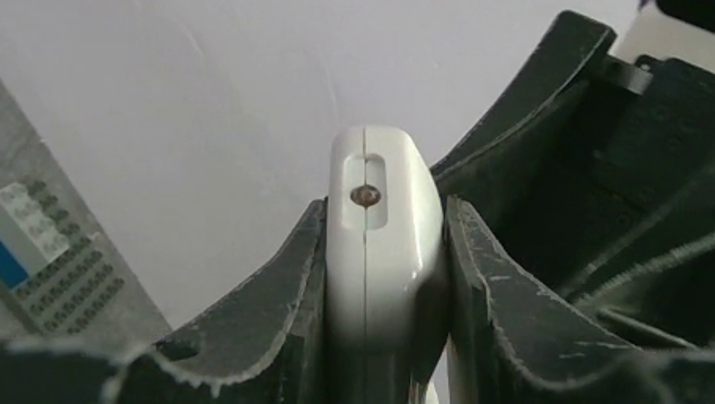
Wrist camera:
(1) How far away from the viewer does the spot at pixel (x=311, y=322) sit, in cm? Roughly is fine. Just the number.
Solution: 9
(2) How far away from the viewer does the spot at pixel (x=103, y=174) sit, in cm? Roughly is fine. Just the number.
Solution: 75
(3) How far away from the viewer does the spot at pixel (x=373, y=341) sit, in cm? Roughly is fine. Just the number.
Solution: 10
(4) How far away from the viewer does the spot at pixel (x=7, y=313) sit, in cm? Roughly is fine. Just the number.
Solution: 52
